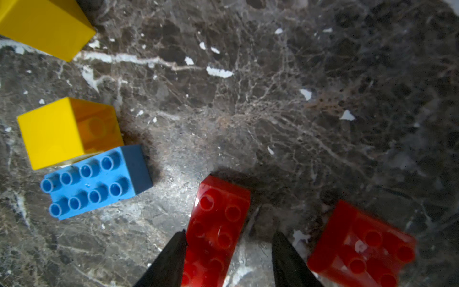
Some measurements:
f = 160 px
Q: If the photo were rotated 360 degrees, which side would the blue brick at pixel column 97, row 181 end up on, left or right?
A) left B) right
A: A) left
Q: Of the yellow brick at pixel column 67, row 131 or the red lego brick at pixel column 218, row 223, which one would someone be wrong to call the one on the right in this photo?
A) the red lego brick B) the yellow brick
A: B) the yellow brick
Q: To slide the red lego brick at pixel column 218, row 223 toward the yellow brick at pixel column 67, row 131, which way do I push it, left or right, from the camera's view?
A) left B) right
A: A) left
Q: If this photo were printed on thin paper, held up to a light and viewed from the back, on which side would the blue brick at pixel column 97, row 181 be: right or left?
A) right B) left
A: A) right
